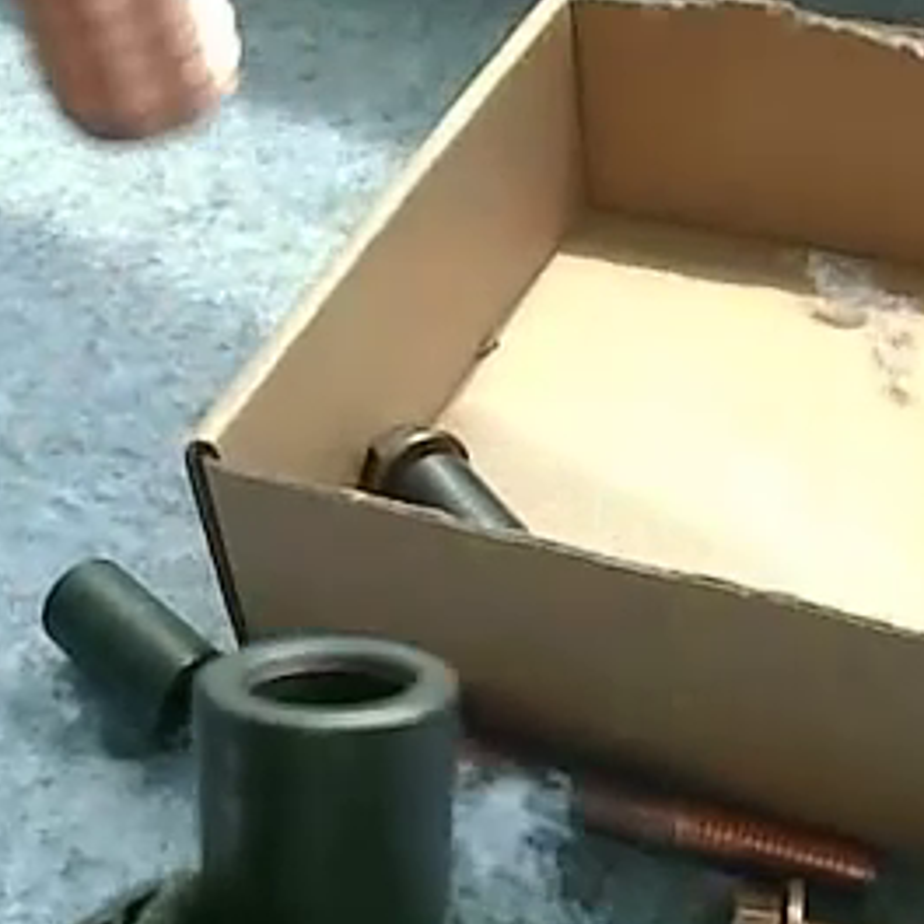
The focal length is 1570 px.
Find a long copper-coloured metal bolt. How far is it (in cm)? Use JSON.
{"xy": [726, 838], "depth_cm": 23.4}
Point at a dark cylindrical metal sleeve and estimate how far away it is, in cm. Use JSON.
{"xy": [323, 733], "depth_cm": 10.2}
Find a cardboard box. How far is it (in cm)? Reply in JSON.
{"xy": [733, 418], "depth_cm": 30.6}
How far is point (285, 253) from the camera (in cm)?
36.6
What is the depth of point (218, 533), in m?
0.252
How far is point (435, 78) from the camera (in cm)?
41.4
